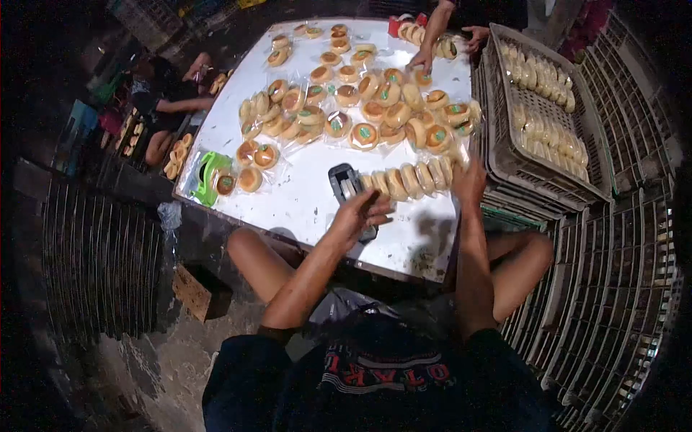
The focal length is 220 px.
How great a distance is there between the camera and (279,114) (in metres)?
0.720

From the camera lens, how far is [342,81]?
724 mm

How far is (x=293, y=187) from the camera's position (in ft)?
2.277

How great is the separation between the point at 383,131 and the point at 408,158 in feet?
0.374

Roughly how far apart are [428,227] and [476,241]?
0.616ft

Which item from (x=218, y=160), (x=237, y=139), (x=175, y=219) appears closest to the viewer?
(x=218, y=160)

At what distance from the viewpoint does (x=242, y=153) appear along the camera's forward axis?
70.2cm

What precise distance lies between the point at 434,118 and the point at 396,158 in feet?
0.633

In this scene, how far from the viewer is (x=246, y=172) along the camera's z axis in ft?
2.255

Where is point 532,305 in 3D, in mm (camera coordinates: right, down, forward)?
(679, 329, 571)

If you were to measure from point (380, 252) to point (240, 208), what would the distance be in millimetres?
495

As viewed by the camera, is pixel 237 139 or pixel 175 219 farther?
pixel 175 219

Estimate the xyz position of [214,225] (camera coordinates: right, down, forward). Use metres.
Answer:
(-0.689, 0.040, 0.972)

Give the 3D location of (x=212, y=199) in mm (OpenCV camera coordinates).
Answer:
(-515, -64, 709)

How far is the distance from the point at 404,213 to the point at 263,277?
419 millimetres

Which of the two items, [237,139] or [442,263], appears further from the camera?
[237,139]

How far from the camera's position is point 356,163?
2.178 ft

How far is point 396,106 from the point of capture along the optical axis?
1.955 ft

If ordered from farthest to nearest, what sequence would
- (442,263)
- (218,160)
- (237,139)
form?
(237,139) → (218,160) → (442,263)

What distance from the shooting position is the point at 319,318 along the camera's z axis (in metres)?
0.440

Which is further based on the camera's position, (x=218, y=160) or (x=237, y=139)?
(x=237, y=139)

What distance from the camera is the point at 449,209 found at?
59.2 centimetres

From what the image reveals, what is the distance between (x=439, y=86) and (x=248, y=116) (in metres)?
0.744
